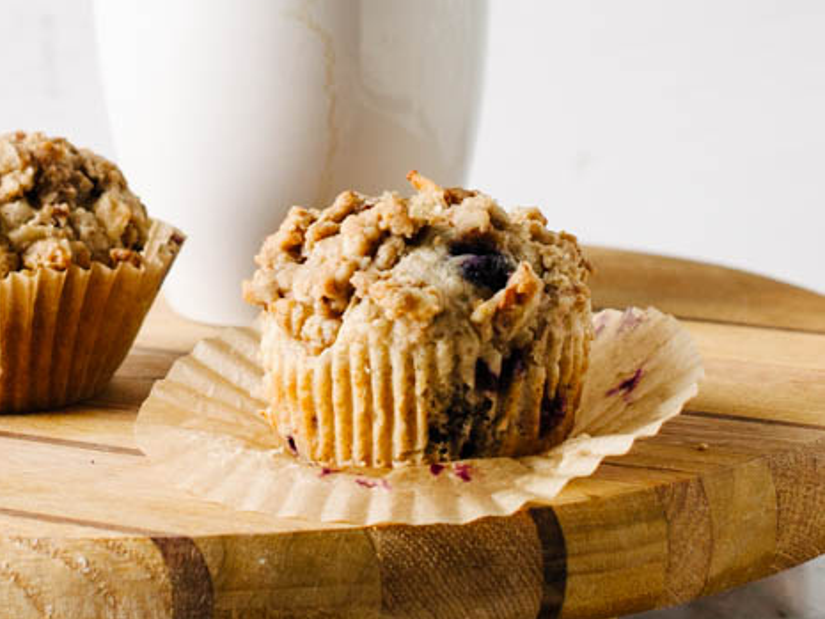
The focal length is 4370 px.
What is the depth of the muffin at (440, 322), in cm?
78.4
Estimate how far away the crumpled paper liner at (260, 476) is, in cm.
78.6
